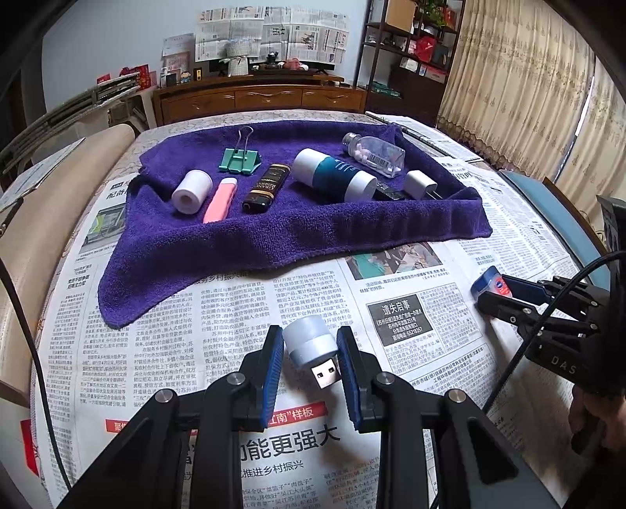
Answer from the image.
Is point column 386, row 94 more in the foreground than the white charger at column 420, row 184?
no
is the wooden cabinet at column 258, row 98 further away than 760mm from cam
yes
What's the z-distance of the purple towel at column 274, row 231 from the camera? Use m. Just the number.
0.148
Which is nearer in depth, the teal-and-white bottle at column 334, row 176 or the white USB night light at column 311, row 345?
white USB night light
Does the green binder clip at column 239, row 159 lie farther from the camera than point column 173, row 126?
no
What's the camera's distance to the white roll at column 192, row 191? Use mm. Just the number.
173
